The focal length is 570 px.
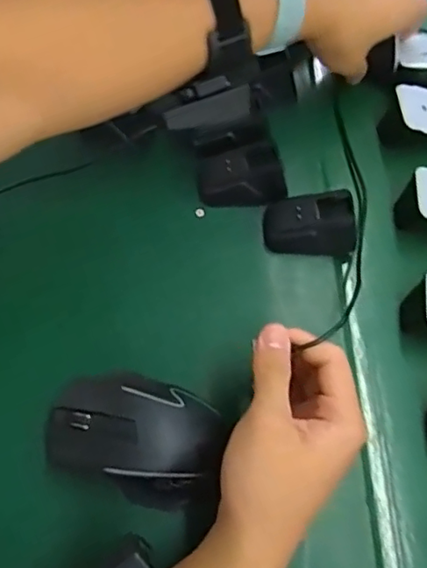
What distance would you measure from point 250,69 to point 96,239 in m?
0.190

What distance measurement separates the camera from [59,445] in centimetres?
37.7

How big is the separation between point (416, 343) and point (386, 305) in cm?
3.6

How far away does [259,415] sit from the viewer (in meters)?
0.327

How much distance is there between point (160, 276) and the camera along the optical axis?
0.462 m

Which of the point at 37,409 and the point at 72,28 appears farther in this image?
the point at 37,409

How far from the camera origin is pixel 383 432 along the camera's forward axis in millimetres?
420

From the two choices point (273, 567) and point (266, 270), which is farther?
point (266, 270)

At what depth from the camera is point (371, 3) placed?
15.82 inches

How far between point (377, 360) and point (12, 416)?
276 mm

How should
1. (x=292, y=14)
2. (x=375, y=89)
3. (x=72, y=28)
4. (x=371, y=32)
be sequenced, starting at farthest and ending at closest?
(x=375, y=89)
(x=371, y=32)
(x=292, y=14)
(x=72, y=28)

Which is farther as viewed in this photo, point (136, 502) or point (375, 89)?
point (375, 89)

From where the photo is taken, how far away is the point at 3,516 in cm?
39.5

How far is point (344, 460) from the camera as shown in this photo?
33.7 cm

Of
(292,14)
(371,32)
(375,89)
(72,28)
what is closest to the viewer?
(72,28)

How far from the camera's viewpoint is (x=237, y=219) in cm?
46.0

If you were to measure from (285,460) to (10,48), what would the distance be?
0.261m

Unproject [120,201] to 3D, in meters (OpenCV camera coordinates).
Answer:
(-0.078, -0.069, 0.462)

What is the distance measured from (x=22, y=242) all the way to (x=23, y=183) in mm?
49

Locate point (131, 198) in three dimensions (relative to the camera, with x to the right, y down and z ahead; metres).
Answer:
(-0.068, -0.072, 0.463)

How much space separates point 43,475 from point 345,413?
21.3 cm

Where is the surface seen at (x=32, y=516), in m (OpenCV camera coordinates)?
(-0.122, 0.155, 0.389)

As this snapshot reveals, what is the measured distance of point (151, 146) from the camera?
17.95 inches
